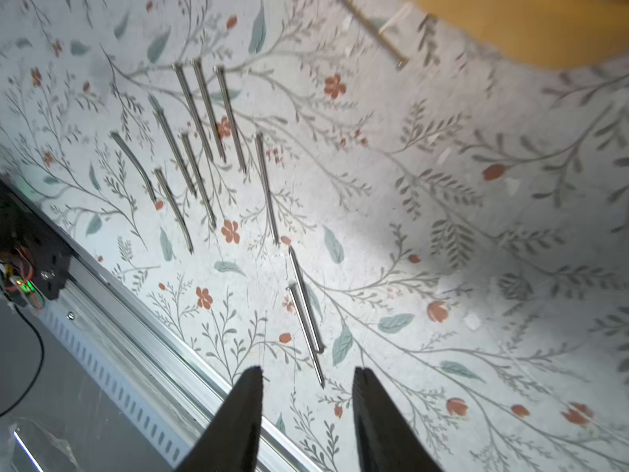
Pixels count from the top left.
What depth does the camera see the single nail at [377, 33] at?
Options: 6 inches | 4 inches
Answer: 6 inches
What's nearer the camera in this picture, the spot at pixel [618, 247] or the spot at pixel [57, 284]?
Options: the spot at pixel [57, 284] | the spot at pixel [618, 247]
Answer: the spot at pixel [618, 247]
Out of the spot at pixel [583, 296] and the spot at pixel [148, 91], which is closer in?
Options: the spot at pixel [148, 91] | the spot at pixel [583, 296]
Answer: the spot at pixel [583, 296]
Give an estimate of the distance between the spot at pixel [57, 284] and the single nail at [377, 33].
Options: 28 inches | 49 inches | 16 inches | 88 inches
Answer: 16 inches
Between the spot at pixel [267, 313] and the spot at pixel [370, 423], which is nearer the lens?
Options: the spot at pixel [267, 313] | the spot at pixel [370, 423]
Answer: the spot at pixel [370, 423]
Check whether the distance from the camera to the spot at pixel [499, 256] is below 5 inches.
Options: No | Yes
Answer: No
